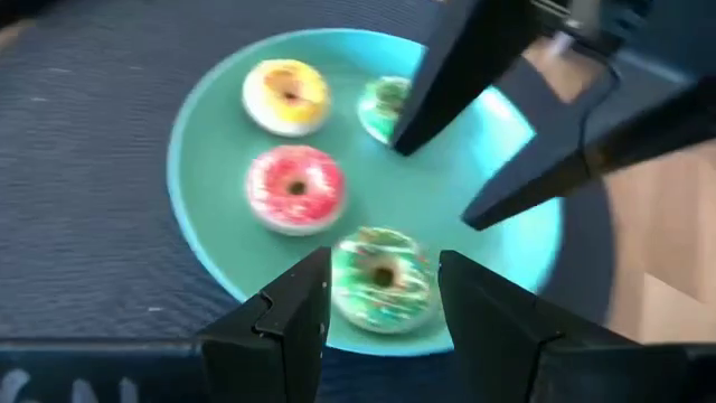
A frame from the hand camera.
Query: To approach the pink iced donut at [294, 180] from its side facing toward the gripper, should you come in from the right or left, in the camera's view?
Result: Right
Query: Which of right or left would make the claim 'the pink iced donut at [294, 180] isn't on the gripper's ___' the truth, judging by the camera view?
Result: Right
